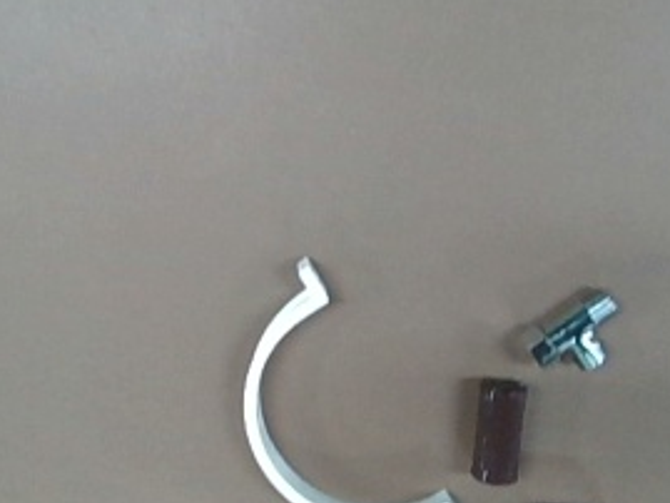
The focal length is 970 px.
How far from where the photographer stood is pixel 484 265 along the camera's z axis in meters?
0.60

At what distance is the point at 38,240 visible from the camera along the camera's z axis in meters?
0.60

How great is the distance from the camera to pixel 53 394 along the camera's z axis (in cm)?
61.9

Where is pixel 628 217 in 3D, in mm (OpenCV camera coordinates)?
(178, -20, 591)

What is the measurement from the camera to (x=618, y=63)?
1.891 ft

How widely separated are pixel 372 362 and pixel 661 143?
0.22m

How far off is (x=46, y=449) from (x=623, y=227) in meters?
0.39

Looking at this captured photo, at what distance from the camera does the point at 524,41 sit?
0.57 meters

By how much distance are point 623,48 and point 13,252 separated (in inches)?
15.53

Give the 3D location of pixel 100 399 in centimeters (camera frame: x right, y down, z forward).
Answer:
(-15.1, 9.5, 61.9)

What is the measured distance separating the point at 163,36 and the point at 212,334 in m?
0.19

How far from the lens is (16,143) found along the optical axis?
0.59 m

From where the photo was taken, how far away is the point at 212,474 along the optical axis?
2.050ft

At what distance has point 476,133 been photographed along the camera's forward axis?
58.5cm

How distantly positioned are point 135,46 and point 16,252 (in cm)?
15.1

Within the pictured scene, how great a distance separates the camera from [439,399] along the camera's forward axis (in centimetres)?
61.3

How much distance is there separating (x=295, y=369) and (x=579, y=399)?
17.9 centimetres

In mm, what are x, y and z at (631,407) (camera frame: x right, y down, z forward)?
(186, 98, 611)
